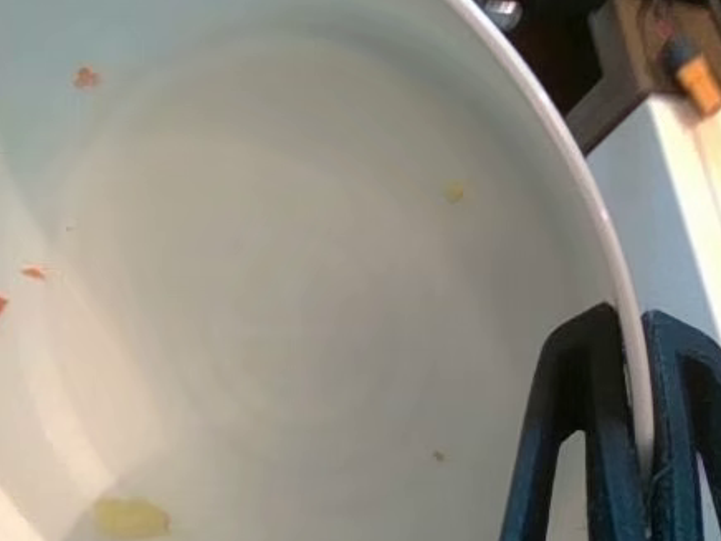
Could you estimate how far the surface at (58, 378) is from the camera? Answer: Approx. 19.0 centimeters.
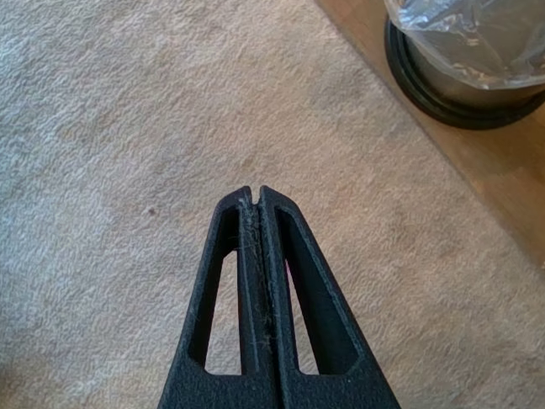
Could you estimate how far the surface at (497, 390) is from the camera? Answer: Approx. 68.4 centimeters.
